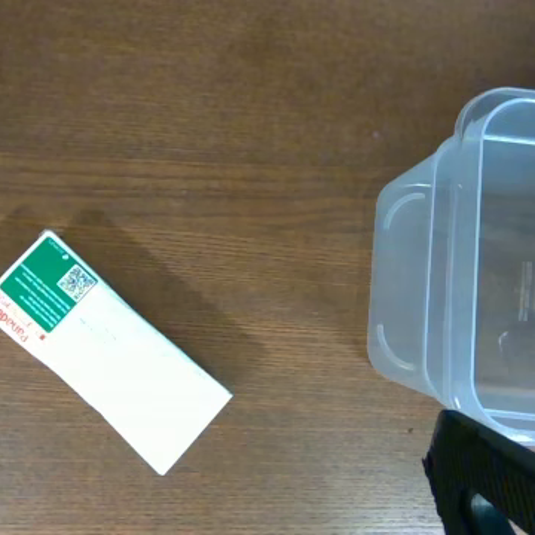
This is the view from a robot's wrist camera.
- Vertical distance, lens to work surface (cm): 26.4
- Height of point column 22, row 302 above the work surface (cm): 3.0
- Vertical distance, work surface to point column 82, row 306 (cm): 3.0
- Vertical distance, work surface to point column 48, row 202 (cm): 0.0
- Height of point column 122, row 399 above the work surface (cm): 3.0
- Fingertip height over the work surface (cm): 16.6
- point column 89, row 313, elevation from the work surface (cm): 3.0
